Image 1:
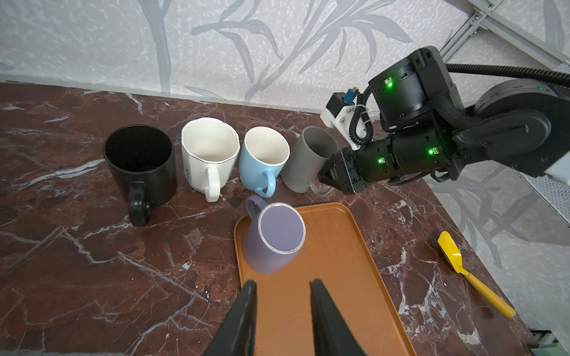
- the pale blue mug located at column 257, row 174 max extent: 12 cm
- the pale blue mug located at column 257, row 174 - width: 7 cm
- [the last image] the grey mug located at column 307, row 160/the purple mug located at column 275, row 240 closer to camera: the purple mug
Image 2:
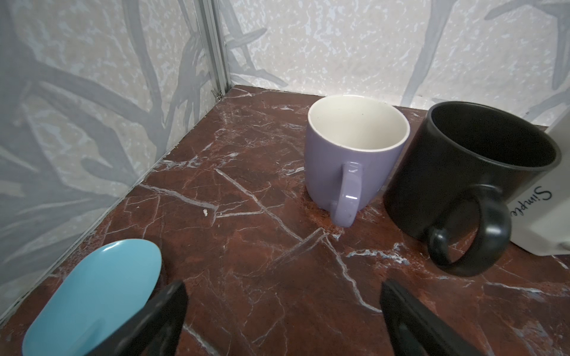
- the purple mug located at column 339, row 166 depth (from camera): 16 cm
